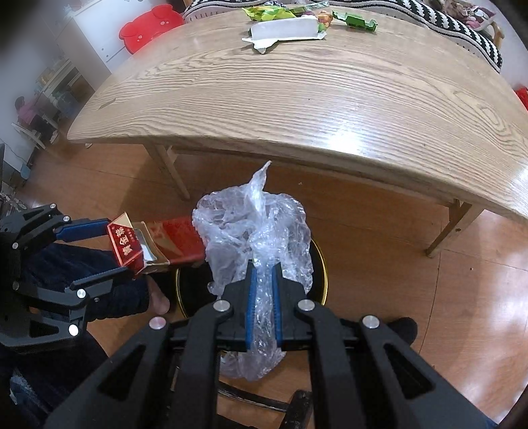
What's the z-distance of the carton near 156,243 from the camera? 6.5 inches.
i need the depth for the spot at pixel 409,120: 5.4 inches.
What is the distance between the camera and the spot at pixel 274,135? 6.0 inches.
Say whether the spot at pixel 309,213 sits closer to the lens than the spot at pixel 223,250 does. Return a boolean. False
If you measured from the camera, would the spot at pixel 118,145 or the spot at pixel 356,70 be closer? The spot at pixel 356,70.
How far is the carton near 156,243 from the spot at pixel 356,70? 10.7 inches.
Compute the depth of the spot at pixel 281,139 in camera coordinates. 5.9 inches.
